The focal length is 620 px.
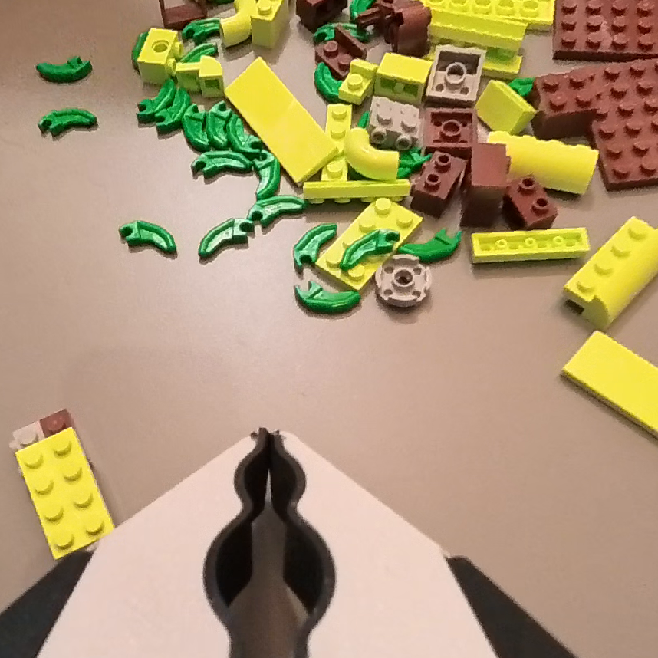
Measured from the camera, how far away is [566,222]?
0.686 feet

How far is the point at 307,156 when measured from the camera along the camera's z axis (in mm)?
215

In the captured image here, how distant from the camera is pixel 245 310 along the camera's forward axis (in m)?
0.19

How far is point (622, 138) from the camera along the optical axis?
0.732 feet

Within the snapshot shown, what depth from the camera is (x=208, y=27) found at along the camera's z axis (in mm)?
252

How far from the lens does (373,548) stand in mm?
91

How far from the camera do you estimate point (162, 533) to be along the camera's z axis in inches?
3.61

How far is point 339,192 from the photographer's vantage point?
0.675 ft
